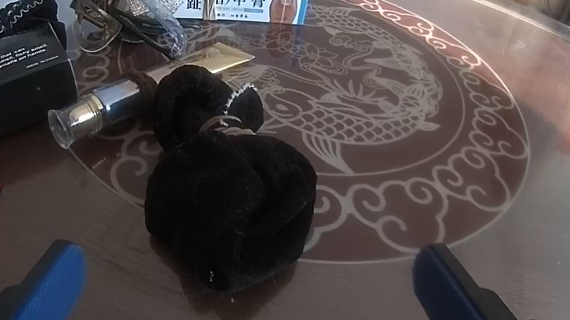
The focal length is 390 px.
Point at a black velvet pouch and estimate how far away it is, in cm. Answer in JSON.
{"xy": [232, 197], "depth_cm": 13.4}
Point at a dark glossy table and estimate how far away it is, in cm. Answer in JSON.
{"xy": [461, 178], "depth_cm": 19.7}
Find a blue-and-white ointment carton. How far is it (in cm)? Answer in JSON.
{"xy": [246, 2], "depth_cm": 29.6}
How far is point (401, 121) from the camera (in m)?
0.230
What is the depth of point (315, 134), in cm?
21.5
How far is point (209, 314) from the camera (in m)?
0.135
